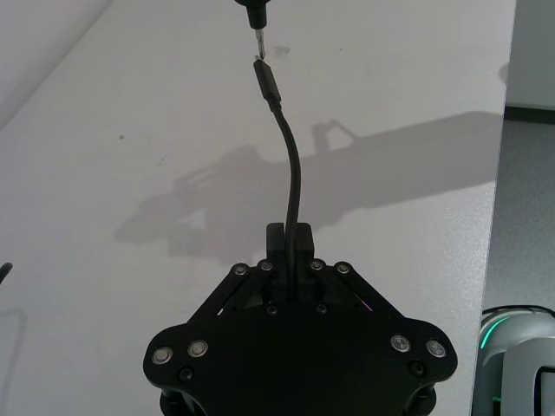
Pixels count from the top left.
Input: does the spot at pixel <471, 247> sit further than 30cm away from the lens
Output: no
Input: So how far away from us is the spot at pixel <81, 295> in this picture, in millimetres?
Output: about 301mm
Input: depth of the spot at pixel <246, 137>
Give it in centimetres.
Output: about 37.1cm
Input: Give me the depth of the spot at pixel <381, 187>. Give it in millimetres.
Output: about 286mm
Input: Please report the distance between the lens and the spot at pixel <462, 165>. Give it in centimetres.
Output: about 28.3cm
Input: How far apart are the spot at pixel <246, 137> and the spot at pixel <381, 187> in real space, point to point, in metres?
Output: about 0.159m
